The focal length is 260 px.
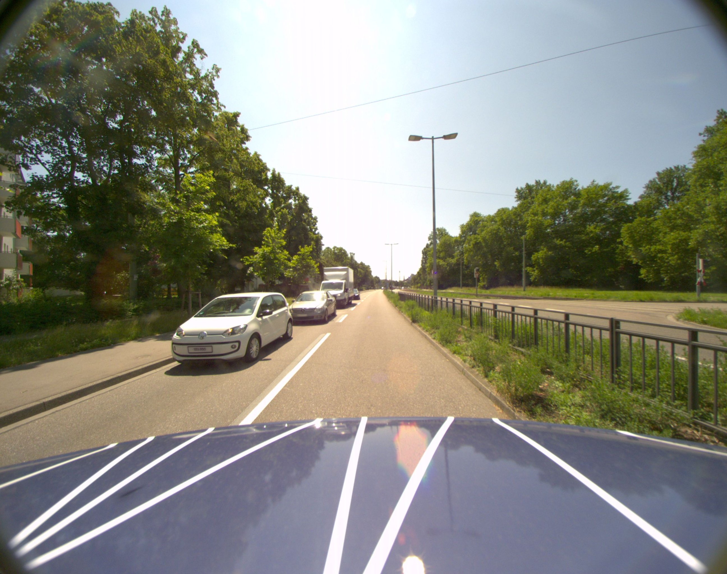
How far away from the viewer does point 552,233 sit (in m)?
65.3

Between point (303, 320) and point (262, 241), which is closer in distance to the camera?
point (303, 320)

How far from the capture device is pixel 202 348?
4897 millimetres

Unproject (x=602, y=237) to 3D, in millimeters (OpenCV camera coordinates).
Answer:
(44848, -9918, 48292)

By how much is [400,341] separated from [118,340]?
8078 millimetres

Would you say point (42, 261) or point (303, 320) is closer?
point (303, 320)

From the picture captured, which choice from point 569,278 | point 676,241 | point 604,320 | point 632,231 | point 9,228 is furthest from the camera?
point 569,278

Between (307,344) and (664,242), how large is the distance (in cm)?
4821

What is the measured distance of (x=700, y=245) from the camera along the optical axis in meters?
29.2

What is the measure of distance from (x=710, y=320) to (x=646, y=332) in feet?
9.68

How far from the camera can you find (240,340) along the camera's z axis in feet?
17.6

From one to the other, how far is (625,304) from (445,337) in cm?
2103

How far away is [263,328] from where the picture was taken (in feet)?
19.9

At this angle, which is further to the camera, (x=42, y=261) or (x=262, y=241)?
(x=42, y=261)

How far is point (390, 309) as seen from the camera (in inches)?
714

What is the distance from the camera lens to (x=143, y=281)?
14950 millimetres

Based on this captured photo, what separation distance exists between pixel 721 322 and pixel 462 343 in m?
10.2

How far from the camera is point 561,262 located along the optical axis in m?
54.7

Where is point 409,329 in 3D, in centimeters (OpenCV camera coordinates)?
(169, 150, 967)

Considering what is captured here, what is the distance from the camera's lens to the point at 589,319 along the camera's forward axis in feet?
39.4

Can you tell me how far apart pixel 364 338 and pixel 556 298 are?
2806cm

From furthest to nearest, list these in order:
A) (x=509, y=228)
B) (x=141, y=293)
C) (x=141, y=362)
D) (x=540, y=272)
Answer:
(x=509, y=228) → (x=540, y=272) → (x=141, y=293) → (x=141, y=362)

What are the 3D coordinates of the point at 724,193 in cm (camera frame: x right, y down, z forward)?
(3919, -1048, 2784)
